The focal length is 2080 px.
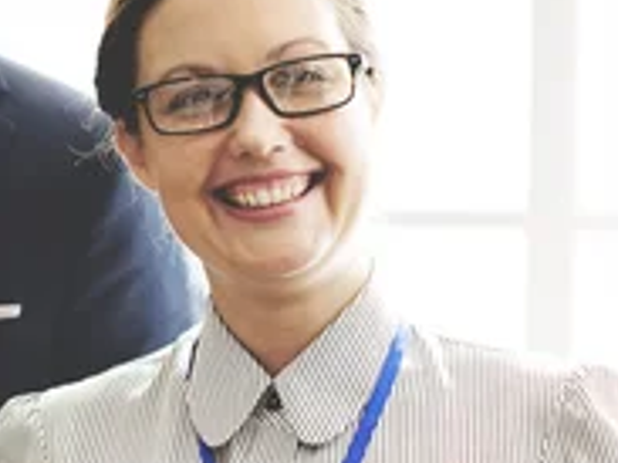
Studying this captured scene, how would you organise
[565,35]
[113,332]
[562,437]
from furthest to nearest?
1. [565,35]
2. [113,332]
3. [562,437]

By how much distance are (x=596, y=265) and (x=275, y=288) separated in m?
2.13

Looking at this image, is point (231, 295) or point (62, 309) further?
point (62, 309)

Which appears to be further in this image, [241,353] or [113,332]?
[113,332]

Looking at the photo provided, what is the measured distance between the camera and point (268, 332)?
2.06 meters

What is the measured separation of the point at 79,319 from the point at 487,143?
1930 millimetres

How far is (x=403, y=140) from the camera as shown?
439 cm

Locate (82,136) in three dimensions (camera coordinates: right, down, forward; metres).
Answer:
(-0.28, -0.12, 2.56)

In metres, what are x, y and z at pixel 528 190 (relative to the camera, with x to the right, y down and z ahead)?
(0.43, -0.08, 4.08)

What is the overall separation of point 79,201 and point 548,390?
0.75 m

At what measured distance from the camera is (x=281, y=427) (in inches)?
79.3

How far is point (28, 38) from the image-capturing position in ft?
15.8

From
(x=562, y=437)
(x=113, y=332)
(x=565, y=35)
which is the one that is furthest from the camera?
(x=565, y=35)

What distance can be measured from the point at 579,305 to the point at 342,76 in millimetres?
2116

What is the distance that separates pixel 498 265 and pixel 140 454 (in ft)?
7.25

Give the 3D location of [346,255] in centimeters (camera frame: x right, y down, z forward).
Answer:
(4, 2, 207)

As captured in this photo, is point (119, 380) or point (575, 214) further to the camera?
point (575, 214)

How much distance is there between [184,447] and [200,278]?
64 centimetres

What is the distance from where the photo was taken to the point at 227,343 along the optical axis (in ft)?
6.75

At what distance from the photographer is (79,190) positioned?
8.26 feet

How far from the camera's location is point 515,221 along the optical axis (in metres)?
4.16

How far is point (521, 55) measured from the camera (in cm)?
422

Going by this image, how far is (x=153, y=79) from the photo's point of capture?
2072 millimetres
